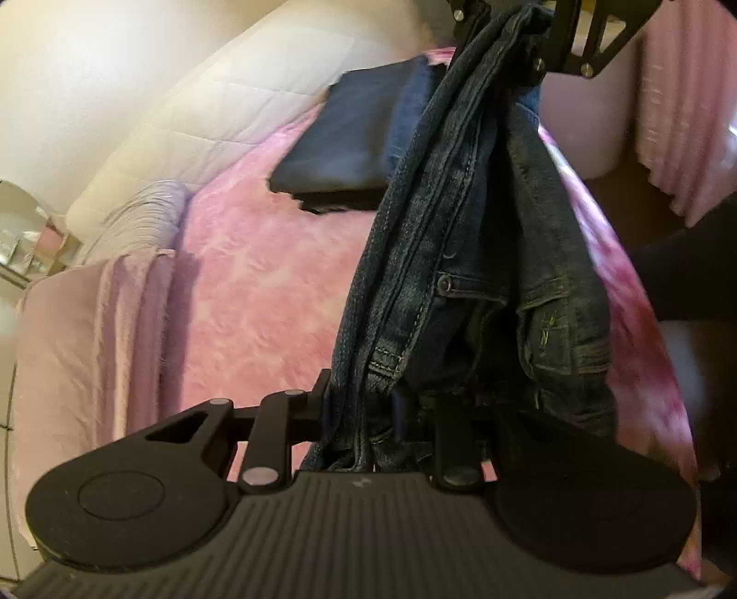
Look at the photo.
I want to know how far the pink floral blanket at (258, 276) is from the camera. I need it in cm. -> 63.6
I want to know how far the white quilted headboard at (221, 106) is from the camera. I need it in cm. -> 70.7
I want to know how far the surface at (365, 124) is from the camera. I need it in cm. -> 53.0
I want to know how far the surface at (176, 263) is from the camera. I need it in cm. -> 80.0
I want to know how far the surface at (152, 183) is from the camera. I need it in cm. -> 81.5
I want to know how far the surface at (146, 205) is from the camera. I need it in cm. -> 76.1
